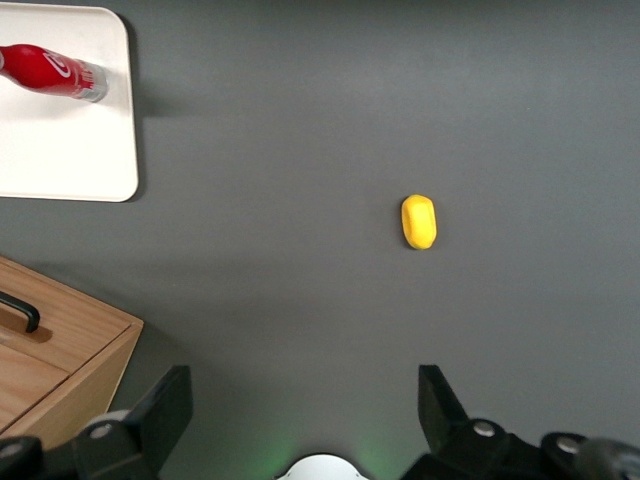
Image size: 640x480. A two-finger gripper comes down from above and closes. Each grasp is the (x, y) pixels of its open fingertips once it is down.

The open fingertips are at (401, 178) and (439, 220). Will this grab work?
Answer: No

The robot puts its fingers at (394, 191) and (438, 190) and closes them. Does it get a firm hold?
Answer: No

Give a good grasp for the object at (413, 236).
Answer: [[395, 221], [438, 219]]

